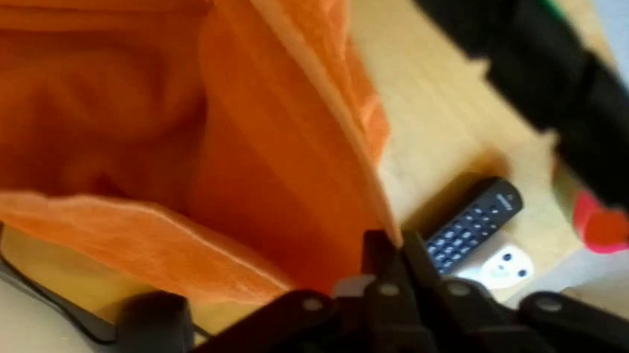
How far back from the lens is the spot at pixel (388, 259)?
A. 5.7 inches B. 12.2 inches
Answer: A. 5.7 inches
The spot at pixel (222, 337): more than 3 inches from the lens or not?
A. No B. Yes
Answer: B. Yes
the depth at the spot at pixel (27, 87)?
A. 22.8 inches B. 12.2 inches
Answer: B. 12.2 inches
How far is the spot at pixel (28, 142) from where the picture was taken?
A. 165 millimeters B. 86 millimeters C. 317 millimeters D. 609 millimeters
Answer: C. 317 millimeters
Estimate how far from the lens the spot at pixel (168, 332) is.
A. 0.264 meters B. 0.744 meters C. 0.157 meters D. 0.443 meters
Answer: D. 0.443 meters
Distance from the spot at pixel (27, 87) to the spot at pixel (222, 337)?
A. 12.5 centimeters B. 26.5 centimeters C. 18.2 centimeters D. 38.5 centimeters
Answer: B. 26.5 centimeters
